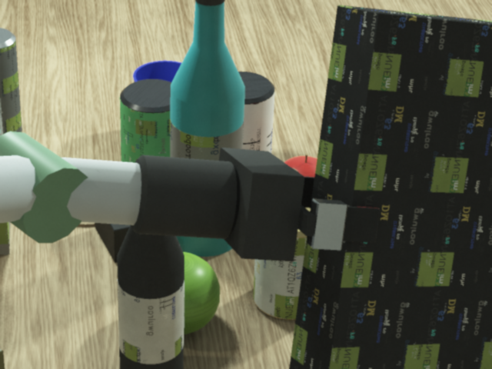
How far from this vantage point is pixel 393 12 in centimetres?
84.7

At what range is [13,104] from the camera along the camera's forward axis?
4.964ft

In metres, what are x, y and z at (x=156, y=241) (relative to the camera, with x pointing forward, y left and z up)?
(1.090, 0.077, -0.049)

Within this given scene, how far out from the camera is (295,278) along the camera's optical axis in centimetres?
123.9

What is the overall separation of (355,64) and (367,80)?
19mm

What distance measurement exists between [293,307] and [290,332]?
25mm

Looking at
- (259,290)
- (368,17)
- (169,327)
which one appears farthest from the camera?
(259,290)

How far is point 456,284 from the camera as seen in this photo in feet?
2.956

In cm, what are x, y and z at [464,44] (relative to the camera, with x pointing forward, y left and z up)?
(85.9, -14.9, 9.5)

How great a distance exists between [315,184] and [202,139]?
400mm

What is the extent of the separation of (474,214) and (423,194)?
0.048 meters

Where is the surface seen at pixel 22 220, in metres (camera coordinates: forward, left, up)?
(0.805, 0.142, -0.023)

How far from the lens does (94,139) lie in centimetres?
155.1

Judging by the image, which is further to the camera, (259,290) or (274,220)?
(259,290)

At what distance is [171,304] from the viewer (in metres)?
1.122

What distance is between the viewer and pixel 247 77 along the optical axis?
1469 millimetres

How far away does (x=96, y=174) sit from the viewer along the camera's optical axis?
2.732ft

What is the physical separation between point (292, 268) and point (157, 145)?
0.892 ft

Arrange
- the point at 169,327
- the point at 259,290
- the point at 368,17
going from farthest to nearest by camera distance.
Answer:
the point at 259,290, the point at 169,327, the point at 368,17

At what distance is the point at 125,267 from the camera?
1103 mm

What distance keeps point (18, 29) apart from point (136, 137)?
1.487ft

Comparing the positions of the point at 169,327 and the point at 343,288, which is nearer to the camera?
the point at 343,288

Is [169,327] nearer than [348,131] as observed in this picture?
No
